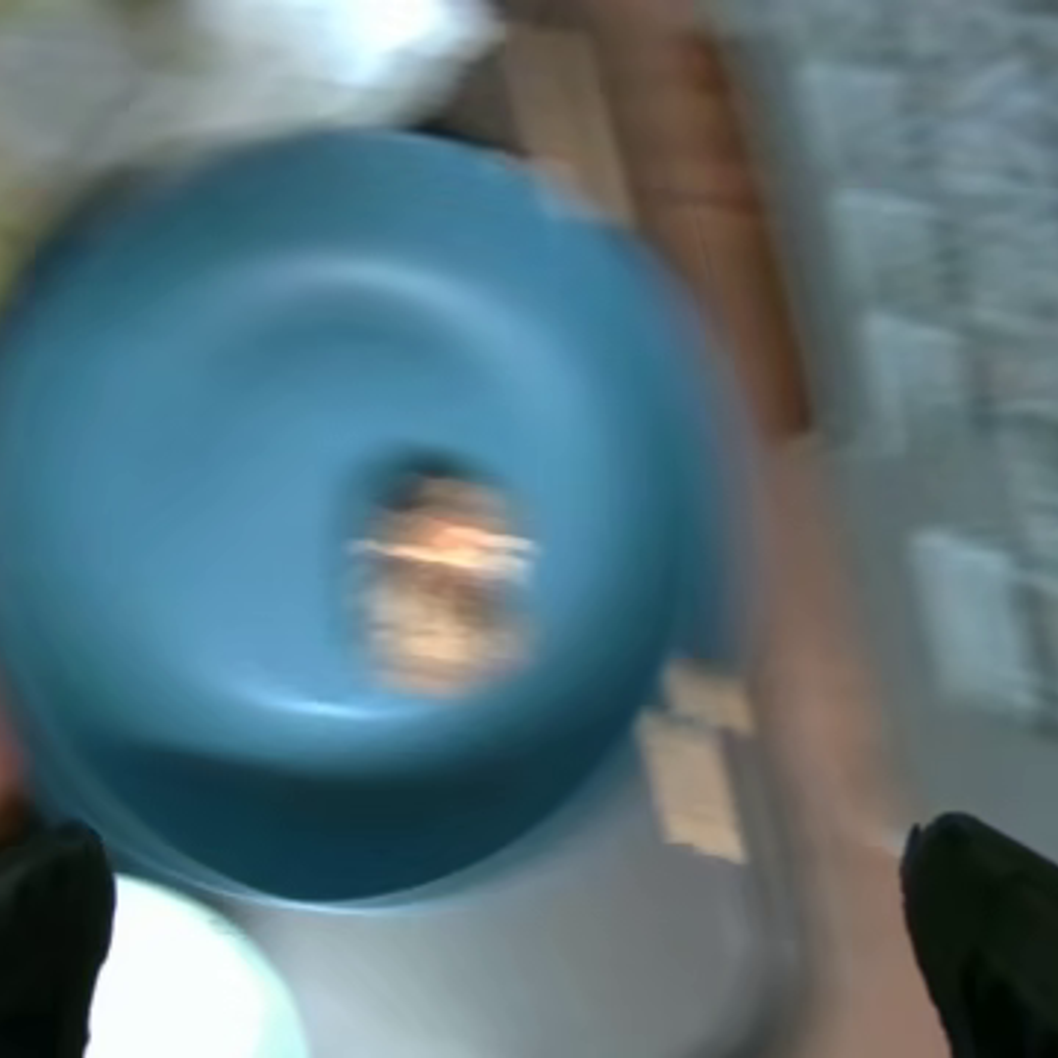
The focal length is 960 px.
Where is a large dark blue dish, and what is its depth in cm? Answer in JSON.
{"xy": [333, 312], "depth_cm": 28.4}
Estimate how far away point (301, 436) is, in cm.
28.3
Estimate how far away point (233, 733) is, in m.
0.275
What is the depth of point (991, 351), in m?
0.279
